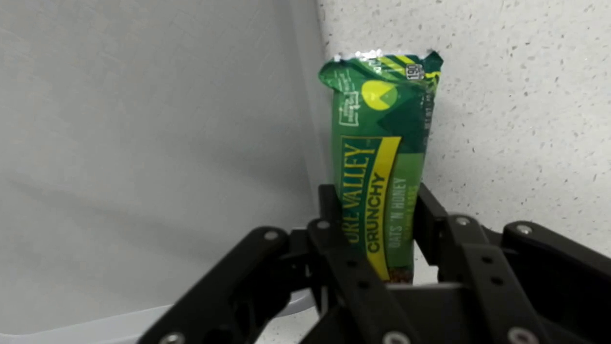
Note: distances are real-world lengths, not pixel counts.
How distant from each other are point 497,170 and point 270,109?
0.161 meters

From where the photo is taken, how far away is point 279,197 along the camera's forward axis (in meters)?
0.236

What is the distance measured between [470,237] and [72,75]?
21.0 cm

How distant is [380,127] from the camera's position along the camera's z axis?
0.130 meters

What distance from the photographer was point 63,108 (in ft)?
0.658

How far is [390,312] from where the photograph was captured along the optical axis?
77mm

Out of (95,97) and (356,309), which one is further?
(95,97)

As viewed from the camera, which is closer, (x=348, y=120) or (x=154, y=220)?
(x=348, y=120)

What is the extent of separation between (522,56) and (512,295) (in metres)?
0.182

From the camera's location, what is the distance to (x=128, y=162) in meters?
0.217

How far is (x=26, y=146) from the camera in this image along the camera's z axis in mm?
208

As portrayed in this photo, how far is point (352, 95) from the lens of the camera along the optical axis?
12.8 centimetres

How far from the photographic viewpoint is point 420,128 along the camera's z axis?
0.131 m

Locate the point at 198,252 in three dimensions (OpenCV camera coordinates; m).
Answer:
(-0.075, 0.056, 0.249)

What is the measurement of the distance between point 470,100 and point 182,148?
18.0 cm

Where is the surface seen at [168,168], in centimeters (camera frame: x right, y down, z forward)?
(-8.5, -0.2, 22.1)

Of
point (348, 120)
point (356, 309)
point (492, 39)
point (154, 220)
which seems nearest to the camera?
point (356, 309)

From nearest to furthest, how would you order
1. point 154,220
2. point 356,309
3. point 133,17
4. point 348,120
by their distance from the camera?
1. point 356,309
2. point 348,120
3. point 133,17
4. point 154,220

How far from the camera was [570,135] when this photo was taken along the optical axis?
0.236 metres

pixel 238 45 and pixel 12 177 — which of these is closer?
pixel 238 45

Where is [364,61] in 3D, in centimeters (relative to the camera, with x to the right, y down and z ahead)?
(2.1, -3.9, 12.6)

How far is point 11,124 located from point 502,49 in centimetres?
28.7

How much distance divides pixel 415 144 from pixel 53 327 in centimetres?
29.5
